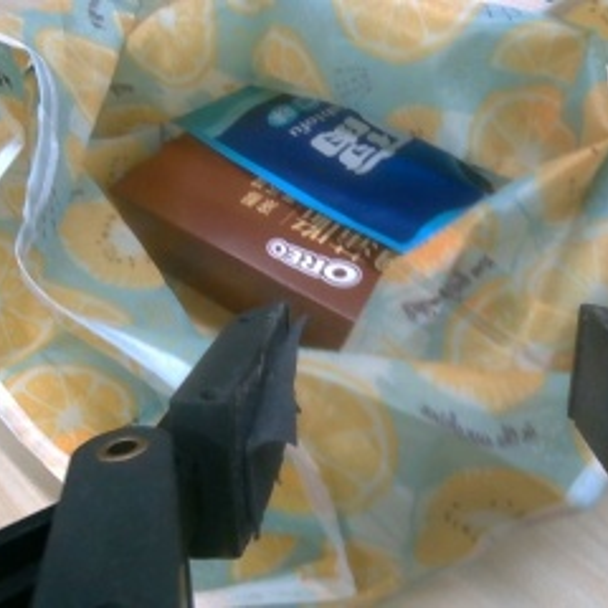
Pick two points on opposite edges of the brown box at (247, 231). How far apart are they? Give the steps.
Actual span ≈ 5.4 cm
Edge pixels: (211, 296), (271, 190)
Apparent span = √((271 − 211)² + (296 − 190)²) = 122 px
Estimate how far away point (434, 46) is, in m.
0.193
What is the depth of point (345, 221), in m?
0.219
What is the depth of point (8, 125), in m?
0.192
